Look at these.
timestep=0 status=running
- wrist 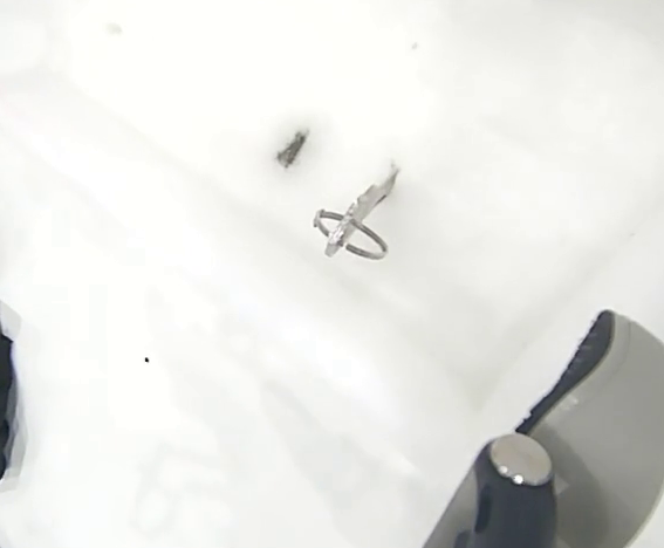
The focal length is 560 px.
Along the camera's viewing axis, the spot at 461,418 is 21.4 cm out.
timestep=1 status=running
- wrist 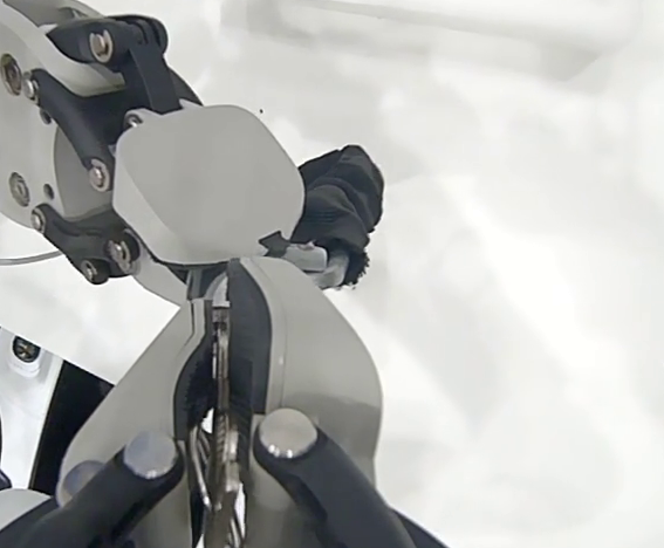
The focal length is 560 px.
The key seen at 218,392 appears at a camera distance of 11.2 cm.
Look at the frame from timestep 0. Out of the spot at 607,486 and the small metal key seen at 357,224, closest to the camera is the spot at 607,486.
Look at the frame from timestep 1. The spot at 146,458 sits 8.0 cm from the camera.
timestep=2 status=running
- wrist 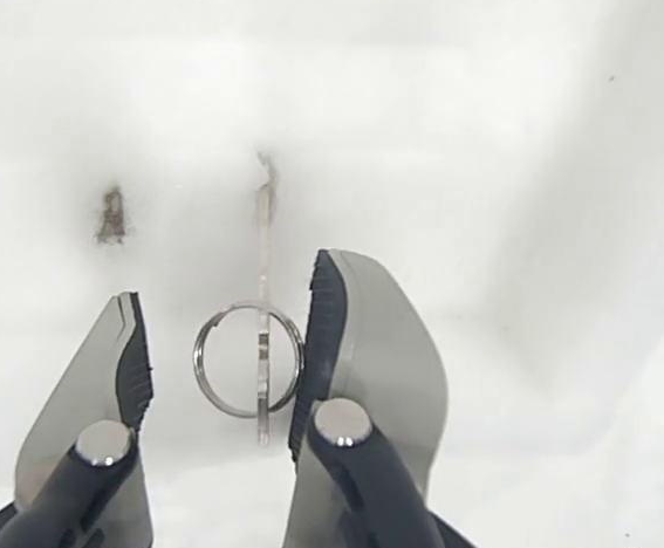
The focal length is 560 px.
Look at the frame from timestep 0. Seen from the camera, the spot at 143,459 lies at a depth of 30.6 cm.
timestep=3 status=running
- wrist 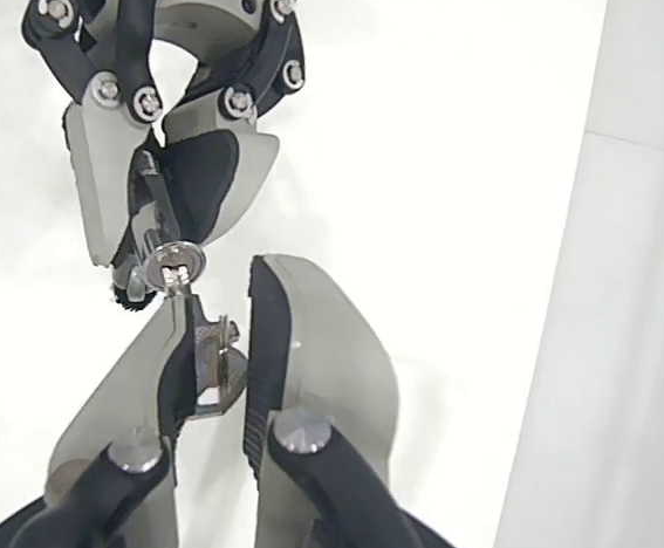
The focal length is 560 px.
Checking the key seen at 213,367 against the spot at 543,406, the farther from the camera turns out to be the spot at 543,406.
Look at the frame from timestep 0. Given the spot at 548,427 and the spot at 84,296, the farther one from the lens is the spot at 84,296.
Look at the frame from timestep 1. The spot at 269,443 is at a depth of 8.2 cm.
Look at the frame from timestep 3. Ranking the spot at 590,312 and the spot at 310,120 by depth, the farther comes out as the spot at 590,312.
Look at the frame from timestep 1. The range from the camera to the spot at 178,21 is 42.0 cm.
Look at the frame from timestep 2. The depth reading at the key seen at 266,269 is 16.3 cm.
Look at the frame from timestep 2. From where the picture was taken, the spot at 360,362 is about 10.1 cm away.
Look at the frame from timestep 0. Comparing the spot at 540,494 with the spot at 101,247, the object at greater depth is the spot at 101,247.
